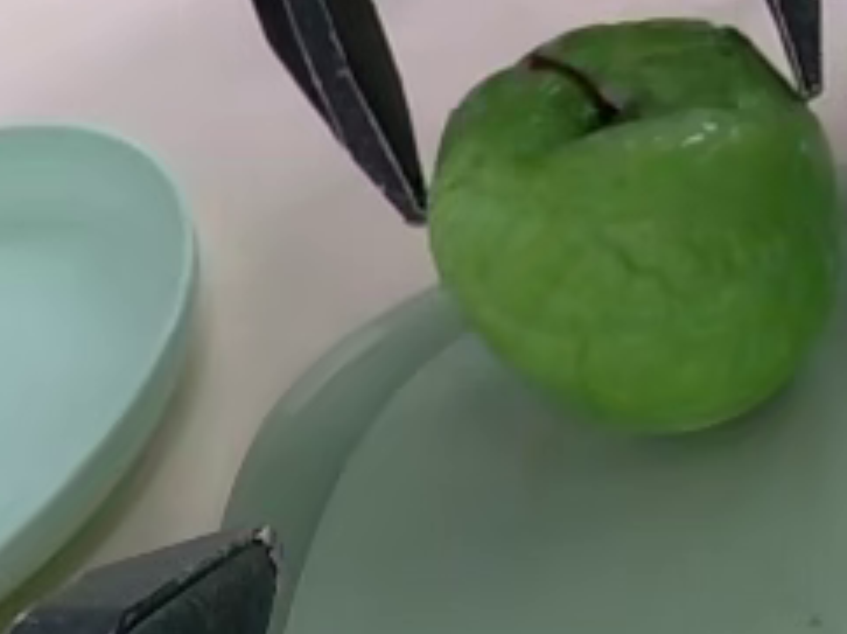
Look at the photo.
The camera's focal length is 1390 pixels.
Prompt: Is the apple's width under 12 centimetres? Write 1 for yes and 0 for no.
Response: 1

